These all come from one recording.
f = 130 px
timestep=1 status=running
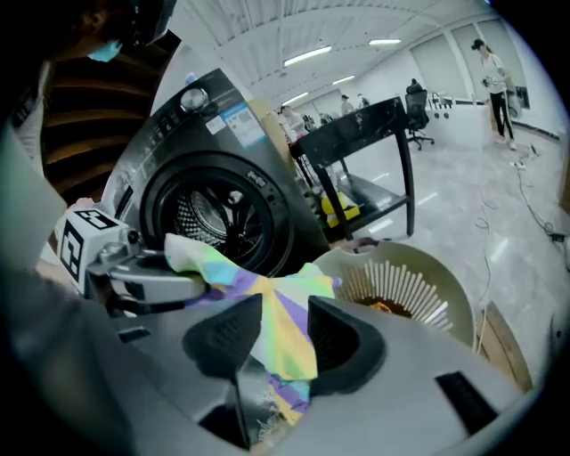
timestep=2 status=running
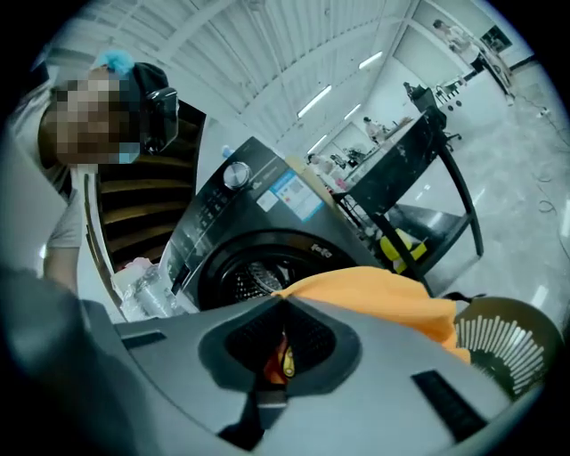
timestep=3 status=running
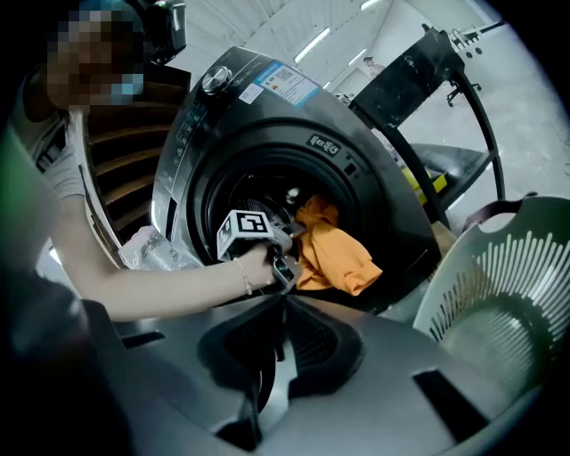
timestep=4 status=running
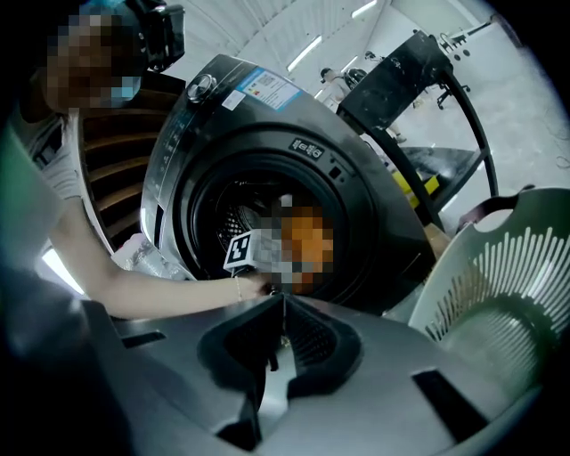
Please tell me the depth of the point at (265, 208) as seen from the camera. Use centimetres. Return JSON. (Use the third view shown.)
{"estimate_cm": 74.5}
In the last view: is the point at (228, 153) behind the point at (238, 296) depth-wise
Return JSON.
{"estimate": true}
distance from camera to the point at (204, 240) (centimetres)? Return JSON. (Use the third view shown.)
{"estimate_cm": 33.0}
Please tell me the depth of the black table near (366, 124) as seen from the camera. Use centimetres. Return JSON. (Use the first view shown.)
{"estimate_cm": 39.1}
